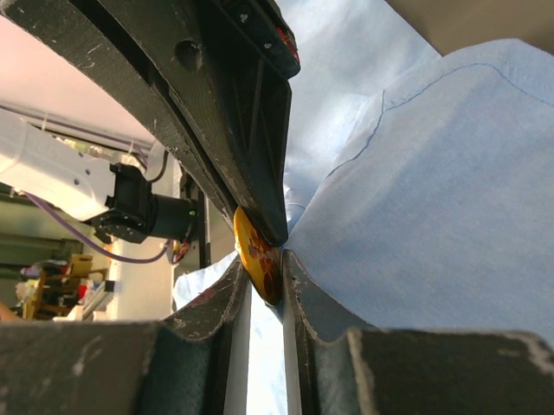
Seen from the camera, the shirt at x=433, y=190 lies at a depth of 206 millimeters.
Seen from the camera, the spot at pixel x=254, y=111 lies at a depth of 148 millimeters.
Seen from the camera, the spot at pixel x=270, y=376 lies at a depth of 318 millimeters.
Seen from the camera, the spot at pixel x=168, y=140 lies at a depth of 136 millimeters.
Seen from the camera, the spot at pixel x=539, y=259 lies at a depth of 160 millimeters.
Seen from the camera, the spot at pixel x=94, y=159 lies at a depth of 400 millimeters.
